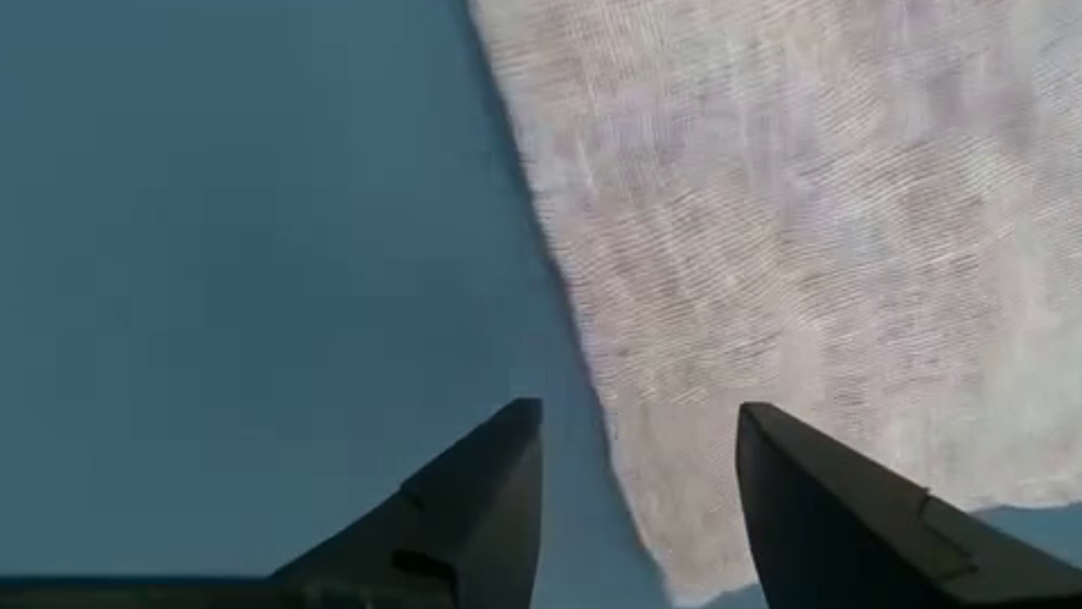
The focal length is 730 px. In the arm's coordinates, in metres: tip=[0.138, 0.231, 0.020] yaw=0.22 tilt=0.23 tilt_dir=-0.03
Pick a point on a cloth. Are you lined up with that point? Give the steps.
Cloth: at (896, 113)
Where the gripper would land: (584, 345)
Gap right in the picture: about 0.060 m
Gap up in the picture: about 0.039 m
Picture right, in the arm's axes = (cos(yaw), sin(yaw)) = (cos(0.22), sin(0.22)) = (0.976, 0.218)
Picture up, in the arm's axes = (-sin(yaw), cos(yaw)) = (-0.218, 0.976)
Move = gap right * picture right + gap up * picture up = 0.060 * (0.976, 0.218) + 0.039 * (-0.218, 0.976) = (0.050, 0.051) m
Target = tip + move = (0.138, 0.231) + (0.050, 0.051) = (0.188, 0.282) m
Distance to move = sqrt(0.050^2 + 0.051^2) = 0.071 m
Lined up (within 0.02 m)? 0.071 >= 0.02, so no
